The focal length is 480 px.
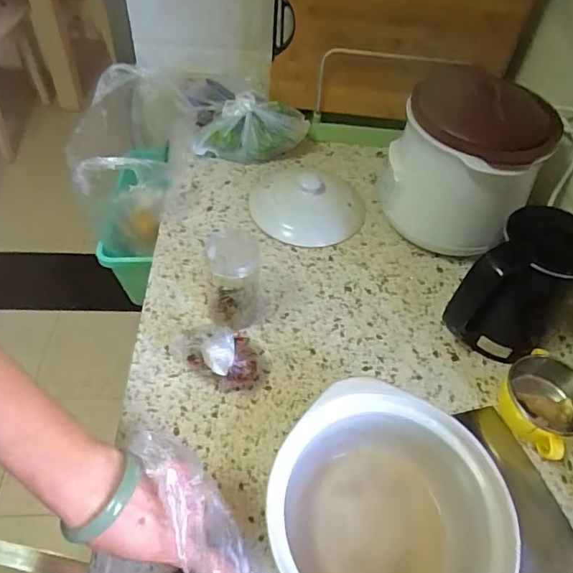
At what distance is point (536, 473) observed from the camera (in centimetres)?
53.7

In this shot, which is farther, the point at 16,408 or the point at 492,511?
the point at 492,511

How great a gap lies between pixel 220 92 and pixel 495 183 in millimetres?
520

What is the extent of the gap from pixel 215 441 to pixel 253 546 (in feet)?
0.37

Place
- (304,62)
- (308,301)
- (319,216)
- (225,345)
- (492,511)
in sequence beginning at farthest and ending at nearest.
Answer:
(304,62) > (319,216) > (308,301) > (225,345) > (492,511)

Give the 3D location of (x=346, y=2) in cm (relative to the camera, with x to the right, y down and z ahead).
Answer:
(9.4, -44.7, 74.2)

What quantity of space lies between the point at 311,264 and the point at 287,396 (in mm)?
211

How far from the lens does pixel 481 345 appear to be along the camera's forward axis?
24.35 inches

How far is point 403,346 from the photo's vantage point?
2.076 ft

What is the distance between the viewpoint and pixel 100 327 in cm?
150.7

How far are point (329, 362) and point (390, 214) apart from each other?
280 mm

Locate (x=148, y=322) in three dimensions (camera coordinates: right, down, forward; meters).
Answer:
(-0.177, 0.046, 0.629)

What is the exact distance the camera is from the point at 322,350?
620 millimetres

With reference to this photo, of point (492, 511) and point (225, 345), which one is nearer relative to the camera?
point (492, 511)

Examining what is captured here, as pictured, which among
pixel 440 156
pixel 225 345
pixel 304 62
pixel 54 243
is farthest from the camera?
pixel 54 243

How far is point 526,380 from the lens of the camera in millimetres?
589

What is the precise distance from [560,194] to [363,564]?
0.57m

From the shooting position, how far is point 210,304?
642mm

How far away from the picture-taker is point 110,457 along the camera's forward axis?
35.7 cm

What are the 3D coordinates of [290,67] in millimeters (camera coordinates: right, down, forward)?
(7, -394, 853)

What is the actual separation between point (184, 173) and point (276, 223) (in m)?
0.21

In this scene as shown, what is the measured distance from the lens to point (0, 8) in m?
1.97

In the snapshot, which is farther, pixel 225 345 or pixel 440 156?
pixel 440 156
